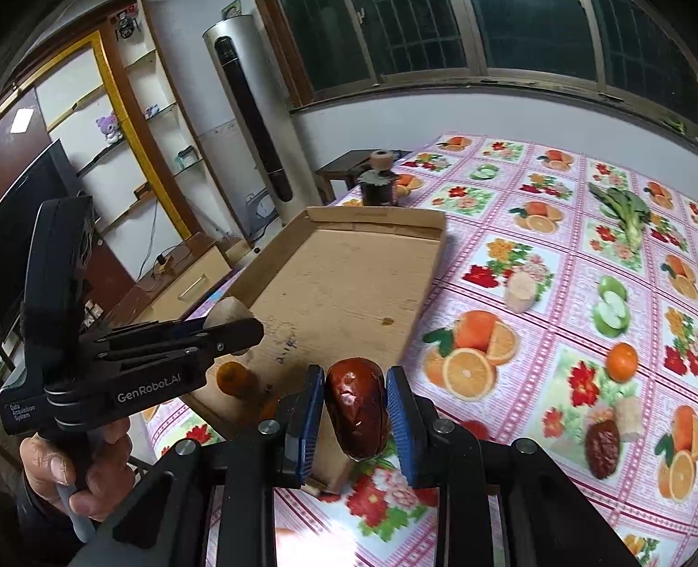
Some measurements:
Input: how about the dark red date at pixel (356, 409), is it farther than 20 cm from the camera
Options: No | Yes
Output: No
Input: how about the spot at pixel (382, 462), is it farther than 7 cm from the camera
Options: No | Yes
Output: Yes
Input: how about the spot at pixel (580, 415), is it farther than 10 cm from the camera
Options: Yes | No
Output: Yes
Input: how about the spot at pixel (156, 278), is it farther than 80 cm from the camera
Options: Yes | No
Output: Yes
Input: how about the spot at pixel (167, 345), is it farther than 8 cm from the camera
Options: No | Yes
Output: Yes
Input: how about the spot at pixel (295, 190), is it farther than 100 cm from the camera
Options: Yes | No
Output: Yes
